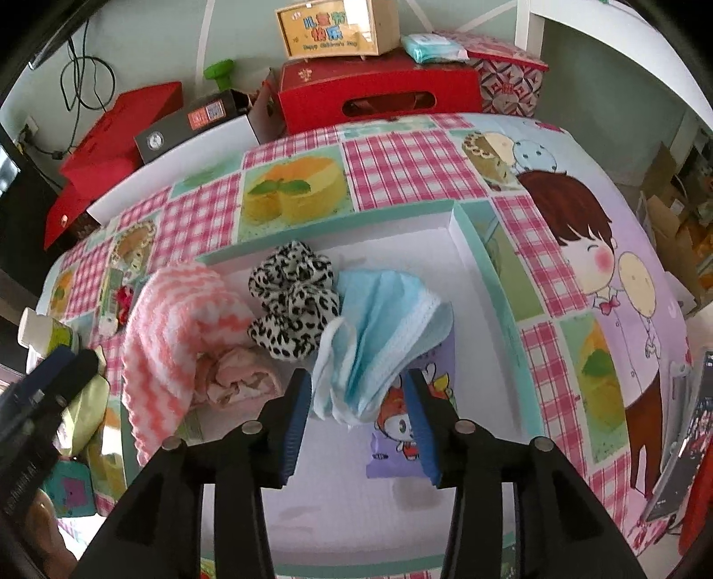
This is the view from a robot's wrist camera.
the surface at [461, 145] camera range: 249 millimetres
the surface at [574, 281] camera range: 171 millimetres
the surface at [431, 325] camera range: 136 millimetres
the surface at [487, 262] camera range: 160 millimetres
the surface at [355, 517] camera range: 131 millimetres
